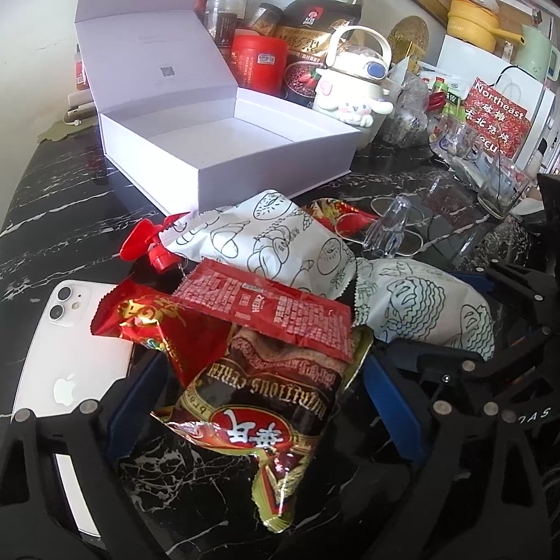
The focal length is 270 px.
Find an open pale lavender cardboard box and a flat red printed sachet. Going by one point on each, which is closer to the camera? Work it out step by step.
Open pale lavender cardboard box: pixel (231, 142), depth ≈ 30.3 cm
Flat red printed sachet: pixel (266, 306), depth ≈ 10.5 cm
Comparison: 10.5 < 30.3
Closer: flat red printed sachet
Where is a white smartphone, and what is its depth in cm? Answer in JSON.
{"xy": [59, 365], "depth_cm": 10.5}
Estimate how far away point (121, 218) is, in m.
0.194
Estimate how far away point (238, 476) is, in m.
0.097
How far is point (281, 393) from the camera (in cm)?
8.0
